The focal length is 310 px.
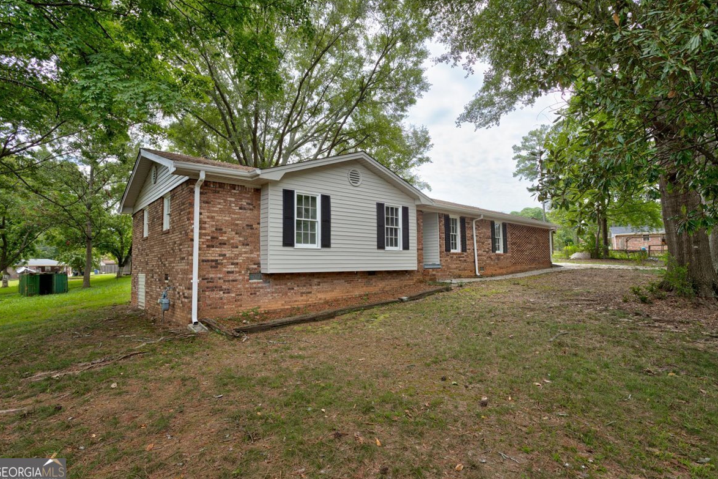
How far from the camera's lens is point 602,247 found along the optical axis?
23.0 meters

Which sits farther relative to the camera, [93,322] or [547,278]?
[547,278]

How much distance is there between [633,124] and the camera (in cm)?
358

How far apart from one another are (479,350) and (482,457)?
252cm

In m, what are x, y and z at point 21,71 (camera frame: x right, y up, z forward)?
(-7.01, 3.49, 6.45)

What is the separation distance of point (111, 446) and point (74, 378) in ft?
8.28

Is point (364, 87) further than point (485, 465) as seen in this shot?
Yes

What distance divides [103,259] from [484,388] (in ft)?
242

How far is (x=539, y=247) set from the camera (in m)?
17.6

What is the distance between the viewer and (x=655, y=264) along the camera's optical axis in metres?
17.1

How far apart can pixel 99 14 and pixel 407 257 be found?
31.1 ft

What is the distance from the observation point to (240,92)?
16.1m

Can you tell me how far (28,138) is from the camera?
978 centimetres

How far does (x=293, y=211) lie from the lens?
7.96 m

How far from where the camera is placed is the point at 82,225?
1888 cm

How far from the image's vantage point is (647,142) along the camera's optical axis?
3.31m

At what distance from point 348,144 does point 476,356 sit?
17.8 metres

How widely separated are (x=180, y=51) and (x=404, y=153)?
14780 mm

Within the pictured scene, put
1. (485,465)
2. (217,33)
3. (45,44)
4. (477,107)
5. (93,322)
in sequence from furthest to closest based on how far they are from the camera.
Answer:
(477,107), (93,322), (217,33), (45,44), (485,465)

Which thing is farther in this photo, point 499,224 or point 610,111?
point 499,224

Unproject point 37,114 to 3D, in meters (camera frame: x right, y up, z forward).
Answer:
(-7.69, 2.99, 7.44)

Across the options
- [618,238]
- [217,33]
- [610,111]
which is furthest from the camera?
[618,238]

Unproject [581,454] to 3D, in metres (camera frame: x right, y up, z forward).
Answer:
(1.77, -1.72, 2.49)
